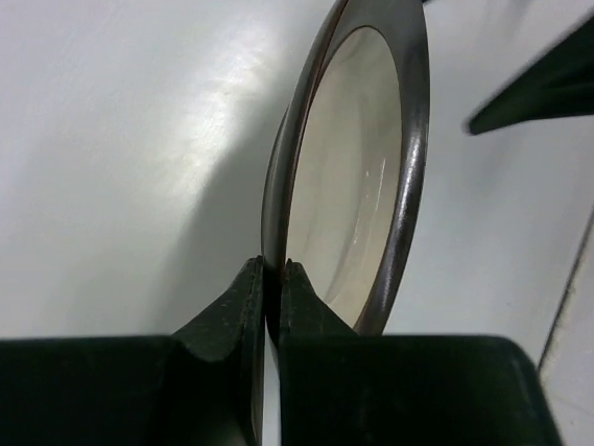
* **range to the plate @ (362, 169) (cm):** 21.2
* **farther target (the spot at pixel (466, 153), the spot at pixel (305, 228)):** spot at pixel (466, 153)
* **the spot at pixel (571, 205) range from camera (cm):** 42.5
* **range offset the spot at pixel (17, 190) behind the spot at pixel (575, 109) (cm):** 7.8
